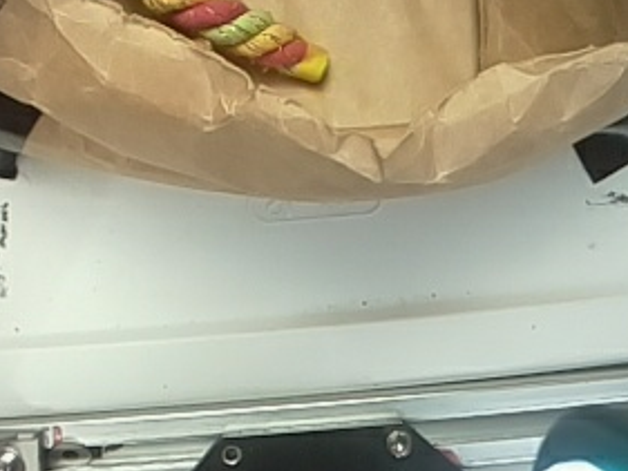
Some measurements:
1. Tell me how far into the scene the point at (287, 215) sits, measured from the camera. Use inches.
11.2 inches
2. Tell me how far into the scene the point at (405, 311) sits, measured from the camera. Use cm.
28.6 centimeters
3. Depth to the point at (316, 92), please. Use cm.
28.2 centimeters
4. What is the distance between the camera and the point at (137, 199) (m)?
0.280 meters
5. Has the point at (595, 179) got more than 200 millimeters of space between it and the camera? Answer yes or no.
Yes
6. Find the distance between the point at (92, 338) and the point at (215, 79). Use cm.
15.5 centimeters
